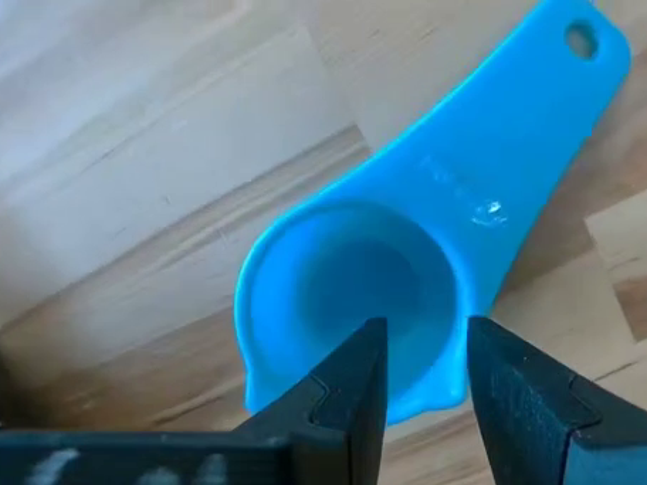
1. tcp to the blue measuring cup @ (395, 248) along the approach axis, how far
30 millimeters from the fingertips.
